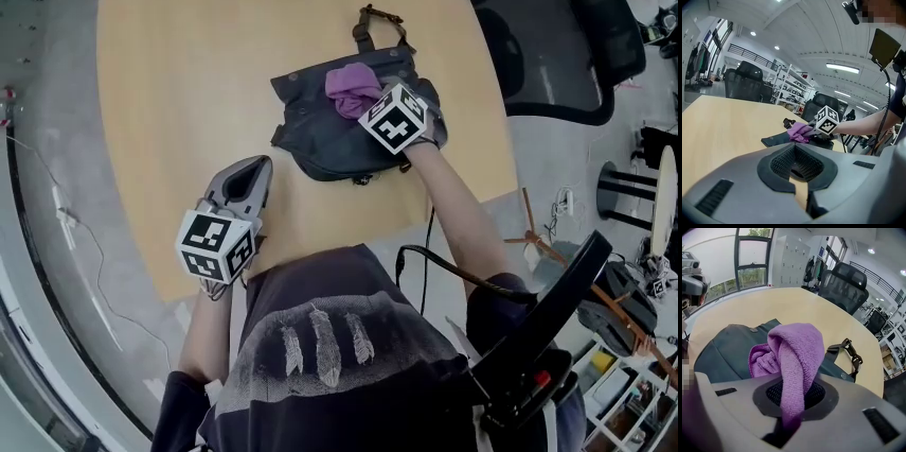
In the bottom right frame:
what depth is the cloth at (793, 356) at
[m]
Estimated at 0.070 meters.
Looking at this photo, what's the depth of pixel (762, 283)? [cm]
That's 171.7 centimeters.
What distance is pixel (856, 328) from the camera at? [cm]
Looks like 35.3 centimeters.
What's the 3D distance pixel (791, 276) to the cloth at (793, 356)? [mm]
The distance is about 2271 millimeters.
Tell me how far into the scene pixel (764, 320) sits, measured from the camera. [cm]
Its depth is about 24.5 centimeters.
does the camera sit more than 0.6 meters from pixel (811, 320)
nope
